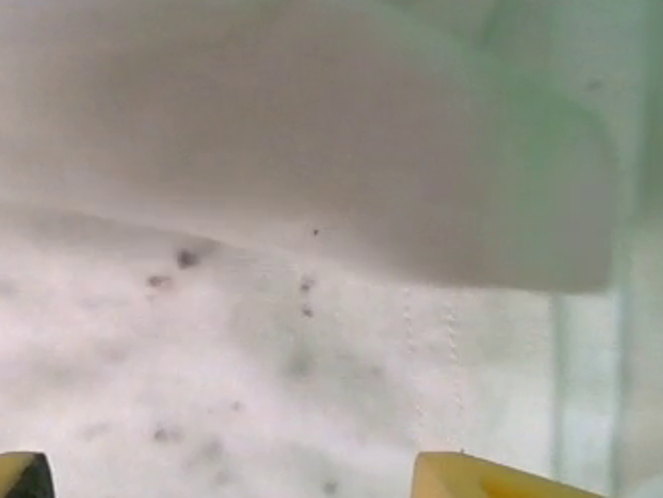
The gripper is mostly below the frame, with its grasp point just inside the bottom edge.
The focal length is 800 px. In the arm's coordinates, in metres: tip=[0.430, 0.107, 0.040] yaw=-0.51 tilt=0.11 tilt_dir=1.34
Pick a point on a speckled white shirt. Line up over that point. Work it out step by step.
Speckled white shirt: at (85, 63)
Where the gripper would land: (235, 355)
Error right in the image ≈ -0.020 m
Error up in the image ≈ 0.045 m
Image right, in the arm's axes = (cos(yaw), sin(yaw)) = (cos(-0.51), sin(-0.51)) = (0.873, -0.488)
Image up, in the arm's axes = (-sin(yaw), cos(yaw)) = (0.488, 0.873)
Move = error right × image right + error up × image up = -0.020 × (0.873, -0.488) + 0.045 × (0.488, 0.873) = (0.005, 0.049) m
Target = tip + move = (0.430, 0.107) + (0.005, 0.049) = (0.435, 0.156) m
Length of the move = √(0.005² + 0.049²) = 0.049 m
Lined up before moving (within 0.02 m)? 0.049 ≥ 0.02, so no
